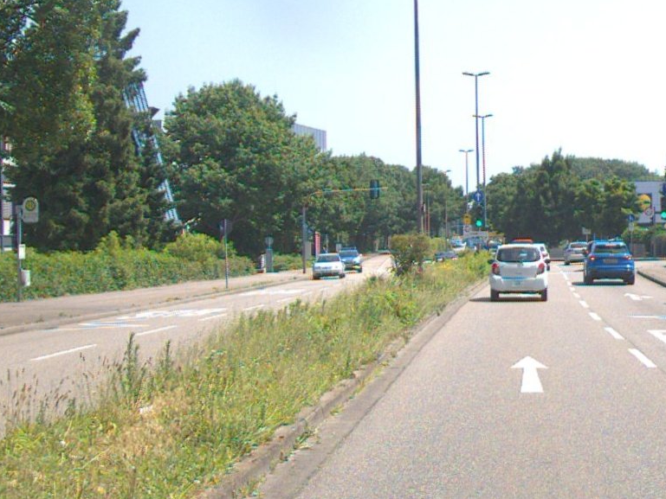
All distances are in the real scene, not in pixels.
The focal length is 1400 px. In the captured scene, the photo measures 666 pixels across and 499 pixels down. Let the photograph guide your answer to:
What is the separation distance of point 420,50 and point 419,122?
6.18 feet

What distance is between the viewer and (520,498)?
8.45 m

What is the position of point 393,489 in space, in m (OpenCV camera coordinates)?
(0.38, 1.44, 8.84)

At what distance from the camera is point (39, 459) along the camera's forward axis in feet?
29.1

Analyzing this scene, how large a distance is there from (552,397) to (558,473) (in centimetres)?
500

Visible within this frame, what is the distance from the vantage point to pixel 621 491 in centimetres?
858

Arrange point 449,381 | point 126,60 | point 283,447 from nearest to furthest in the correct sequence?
point 283,447 → point 449,381 → point 126,60

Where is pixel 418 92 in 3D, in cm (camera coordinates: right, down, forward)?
(234, -409, 3829)

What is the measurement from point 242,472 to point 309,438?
193 centimetres

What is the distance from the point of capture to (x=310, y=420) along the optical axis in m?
11.6

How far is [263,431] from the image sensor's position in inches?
398

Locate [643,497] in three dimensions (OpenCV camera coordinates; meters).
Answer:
(1.90, 1.46, 8.45)

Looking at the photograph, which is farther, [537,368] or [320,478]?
[537,368]

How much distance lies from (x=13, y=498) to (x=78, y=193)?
70668 millimetres

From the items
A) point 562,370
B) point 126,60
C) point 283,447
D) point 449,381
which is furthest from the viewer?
point 126,60

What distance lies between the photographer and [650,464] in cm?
971

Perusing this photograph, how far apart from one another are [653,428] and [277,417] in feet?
10.5

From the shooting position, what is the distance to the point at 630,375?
54.5 ft

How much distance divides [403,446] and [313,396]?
214 centimetres

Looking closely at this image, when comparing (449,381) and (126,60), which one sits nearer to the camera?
(449,381)

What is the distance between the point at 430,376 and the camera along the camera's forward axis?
1654cm

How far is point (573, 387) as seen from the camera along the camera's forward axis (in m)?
15.2

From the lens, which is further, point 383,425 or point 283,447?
point 383,425
